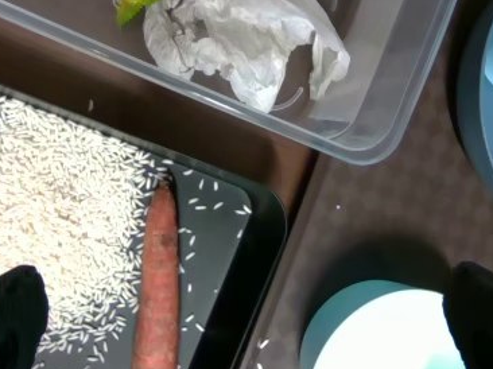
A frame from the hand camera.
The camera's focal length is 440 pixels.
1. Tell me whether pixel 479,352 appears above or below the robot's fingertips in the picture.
below
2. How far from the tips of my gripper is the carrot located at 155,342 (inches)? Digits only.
7.0
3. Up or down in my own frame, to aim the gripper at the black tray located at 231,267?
down
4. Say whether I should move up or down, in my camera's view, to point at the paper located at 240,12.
up
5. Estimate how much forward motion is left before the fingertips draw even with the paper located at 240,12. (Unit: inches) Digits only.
5.8
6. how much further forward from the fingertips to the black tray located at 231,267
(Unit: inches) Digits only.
5.5
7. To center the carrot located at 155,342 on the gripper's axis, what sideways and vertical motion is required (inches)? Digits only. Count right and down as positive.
-1.9, 5.5
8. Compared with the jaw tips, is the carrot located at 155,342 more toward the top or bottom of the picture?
bottom
